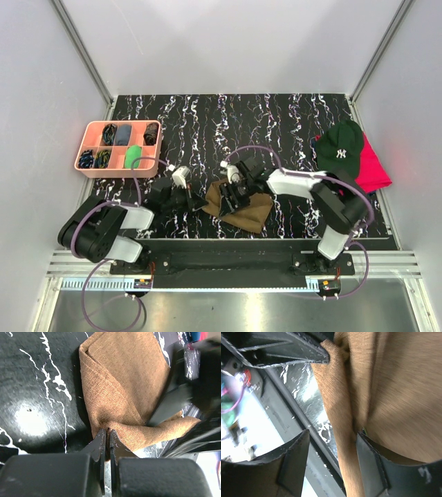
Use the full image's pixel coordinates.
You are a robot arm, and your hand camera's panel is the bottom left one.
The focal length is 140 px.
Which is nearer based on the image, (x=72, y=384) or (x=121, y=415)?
(x=72, y=384)

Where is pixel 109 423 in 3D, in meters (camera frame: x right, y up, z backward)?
(-0.002, -0.008, -0.150)

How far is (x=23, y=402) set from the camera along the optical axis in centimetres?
11.1

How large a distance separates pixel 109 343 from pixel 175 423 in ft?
0.578

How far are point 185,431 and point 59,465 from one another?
271 mm

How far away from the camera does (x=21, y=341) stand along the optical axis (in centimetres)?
11.2

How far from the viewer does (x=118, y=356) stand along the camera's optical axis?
7.62 inches

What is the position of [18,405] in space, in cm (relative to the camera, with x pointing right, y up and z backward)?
(-7.5, 0.8, -10.9)

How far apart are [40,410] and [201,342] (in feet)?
0.596

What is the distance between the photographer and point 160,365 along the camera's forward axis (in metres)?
0.277

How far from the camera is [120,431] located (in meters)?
0.155

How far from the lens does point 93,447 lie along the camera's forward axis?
0.306 feet

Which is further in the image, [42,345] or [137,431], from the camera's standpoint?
[137,431]

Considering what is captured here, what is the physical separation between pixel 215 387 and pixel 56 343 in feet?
0.561

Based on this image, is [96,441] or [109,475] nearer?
[96,441]

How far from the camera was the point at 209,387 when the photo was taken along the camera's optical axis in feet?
0.493

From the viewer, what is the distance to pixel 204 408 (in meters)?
0.176
